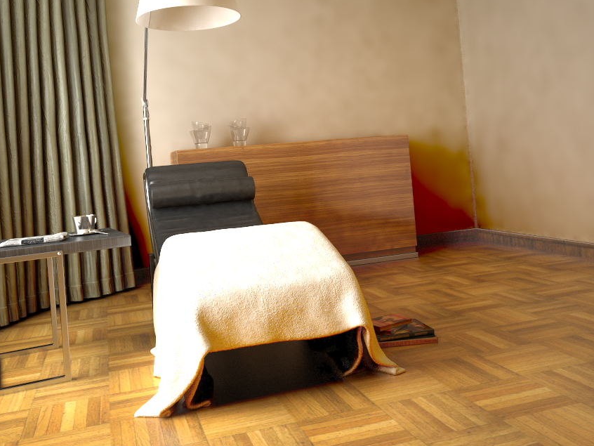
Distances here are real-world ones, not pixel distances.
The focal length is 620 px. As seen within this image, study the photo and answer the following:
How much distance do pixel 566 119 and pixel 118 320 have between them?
10.0ft

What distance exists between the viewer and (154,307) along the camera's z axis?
8.85 feet

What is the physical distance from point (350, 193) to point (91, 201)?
174 cm

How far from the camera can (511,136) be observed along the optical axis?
4614 mm

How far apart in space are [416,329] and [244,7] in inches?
115

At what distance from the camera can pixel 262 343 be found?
2.03 m

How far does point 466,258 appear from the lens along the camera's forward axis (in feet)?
14.3

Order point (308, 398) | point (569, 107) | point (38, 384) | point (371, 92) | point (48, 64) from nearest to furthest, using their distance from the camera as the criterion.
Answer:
point (308, 398), point (38, 384), point (48, 64), point (569, 107), point (371, 92)

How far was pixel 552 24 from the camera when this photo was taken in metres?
4.04

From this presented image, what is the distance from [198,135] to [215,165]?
0.68 metres

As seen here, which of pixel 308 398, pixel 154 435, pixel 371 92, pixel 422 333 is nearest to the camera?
pixel 154 435

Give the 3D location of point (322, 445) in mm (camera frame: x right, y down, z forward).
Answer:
(67, 586, 1723)

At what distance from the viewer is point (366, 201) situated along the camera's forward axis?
4423mm

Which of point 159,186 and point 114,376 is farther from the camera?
point 159,186

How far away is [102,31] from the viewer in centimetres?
400

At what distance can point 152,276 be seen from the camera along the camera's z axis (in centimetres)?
324

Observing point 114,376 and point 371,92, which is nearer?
point 114,376

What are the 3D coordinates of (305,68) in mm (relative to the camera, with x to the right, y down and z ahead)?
(63, -1185, 4676)

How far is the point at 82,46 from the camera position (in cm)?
385

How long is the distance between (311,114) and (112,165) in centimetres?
155

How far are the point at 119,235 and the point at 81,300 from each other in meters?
1.62

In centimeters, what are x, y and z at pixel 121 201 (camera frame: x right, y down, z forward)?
(-117, -14, 410)

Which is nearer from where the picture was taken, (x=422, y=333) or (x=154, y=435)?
(x=154, y=435)
